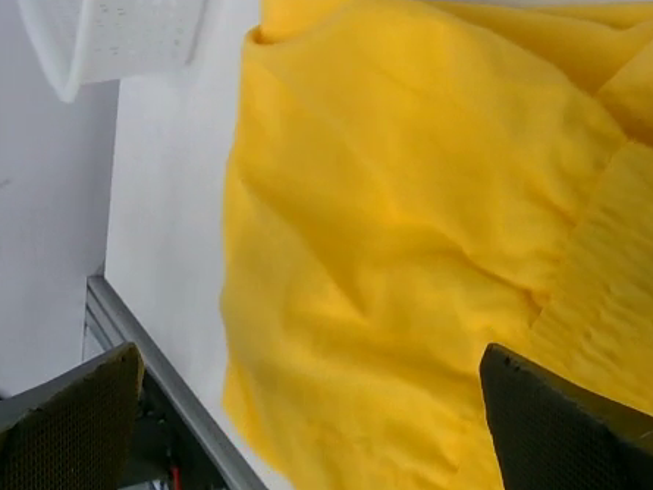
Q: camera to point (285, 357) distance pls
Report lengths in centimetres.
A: I'd say 30.0 cm.
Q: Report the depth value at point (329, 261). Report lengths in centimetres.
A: 27.8 cm from the camera.
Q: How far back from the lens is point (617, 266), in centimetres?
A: 18.6 cm, roughly.
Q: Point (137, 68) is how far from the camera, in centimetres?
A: It's roughly 47.1 cm from the lens.
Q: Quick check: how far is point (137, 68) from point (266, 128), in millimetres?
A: Best guess: 219 mm.
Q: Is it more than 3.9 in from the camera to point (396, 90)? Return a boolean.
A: True
